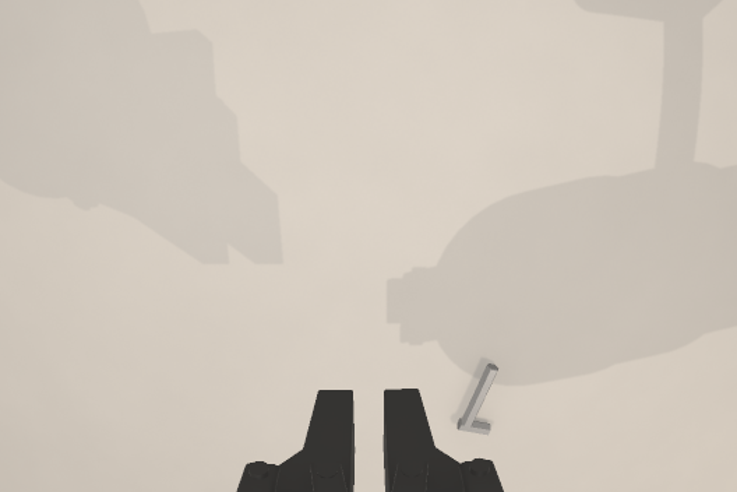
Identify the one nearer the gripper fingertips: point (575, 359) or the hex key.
That's the hex key.
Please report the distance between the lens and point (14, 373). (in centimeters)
About 21.1 cm from the camera.
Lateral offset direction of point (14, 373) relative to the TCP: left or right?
Left.
